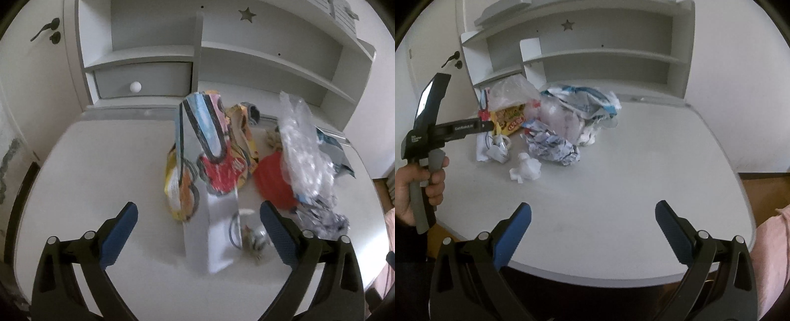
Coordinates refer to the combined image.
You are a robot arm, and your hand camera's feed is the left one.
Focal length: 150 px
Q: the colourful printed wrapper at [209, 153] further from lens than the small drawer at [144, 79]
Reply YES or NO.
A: NO
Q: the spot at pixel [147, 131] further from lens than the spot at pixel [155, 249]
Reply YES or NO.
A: YES
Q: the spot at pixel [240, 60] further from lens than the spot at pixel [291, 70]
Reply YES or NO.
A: YES
